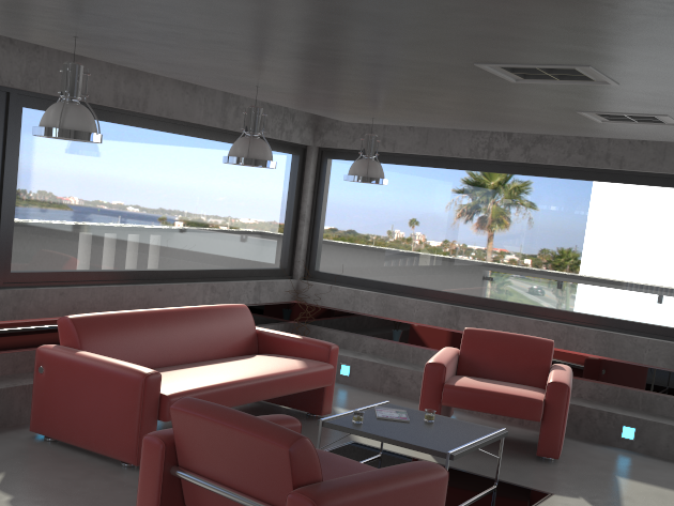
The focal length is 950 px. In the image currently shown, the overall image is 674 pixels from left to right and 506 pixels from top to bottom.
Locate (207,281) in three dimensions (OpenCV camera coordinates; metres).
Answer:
(-1.28, 0.28, 9.31)

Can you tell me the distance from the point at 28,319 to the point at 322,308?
13.1 feet

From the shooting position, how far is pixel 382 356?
10.1 metres

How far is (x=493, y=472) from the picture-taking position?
720 centimetres

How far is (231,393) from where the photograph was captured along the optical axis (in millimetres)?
6774

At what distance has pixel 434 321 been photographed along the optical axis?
388 inches

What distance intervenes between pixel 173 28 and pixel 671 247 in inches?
231

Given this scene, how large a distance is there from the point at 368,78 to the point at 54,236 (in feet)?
10.5

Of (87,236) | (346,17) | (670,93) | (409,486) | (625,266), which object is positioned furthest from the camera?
(625,266)

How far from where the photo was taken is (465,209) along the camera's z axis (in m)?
9.91

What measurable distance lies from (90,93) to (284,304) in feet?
12.2

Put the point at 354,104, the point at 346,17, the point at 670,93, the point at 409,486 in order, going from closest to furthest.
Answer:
the point at 346,17 < the point at 409,486 < the point at 670,93 < the point at 354,104

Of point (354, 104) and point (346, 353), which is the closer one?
point (354, 104)

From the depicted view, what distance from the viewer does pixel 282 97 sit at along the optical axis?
7.44m

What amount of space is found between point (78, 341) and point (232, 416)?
2651 millimetres

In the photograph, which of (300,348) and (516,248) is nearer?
(300,348)

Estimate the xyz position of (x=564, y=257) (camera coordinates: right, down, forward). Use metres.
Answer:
(2.20, 0.05, 9.41)

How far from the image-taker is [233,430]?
4.23 metres

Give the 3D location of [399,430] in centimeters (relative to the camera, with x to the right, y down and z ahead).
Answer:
(42, 120, 637)

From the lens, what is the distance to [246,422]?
424cm

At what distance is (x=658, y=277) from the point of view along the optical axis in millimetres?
8986

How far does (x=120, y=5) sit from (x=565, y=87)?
245cm

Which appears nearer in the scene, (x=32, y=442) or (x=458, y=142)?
(x=32, y=442)
